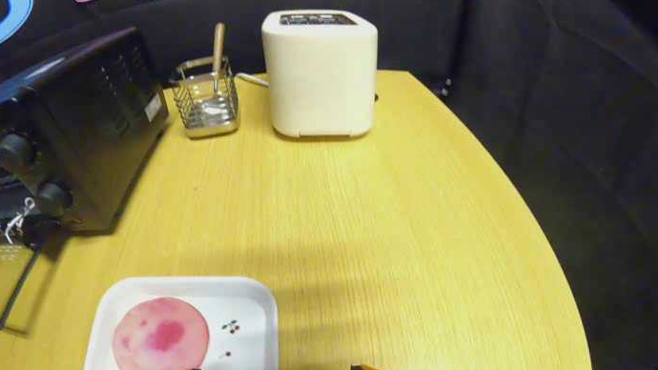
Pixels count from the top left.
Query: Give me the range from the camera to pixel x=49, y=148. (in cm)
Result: approximately 17.8 cm
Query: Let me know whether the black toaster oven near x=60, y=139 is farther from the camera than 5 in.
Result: yes
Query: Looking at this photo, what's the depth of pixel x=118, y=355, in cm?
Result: approximately 17.0 cm
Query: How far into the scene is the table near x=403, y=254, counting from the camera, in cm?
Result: approximately 26.4 cm
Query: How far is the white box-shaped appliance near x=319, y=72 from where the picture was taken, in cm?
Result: approximately 32.4 cm
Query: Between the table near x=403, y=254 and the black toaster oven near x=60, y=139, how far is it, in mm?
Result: approximately 319 mm
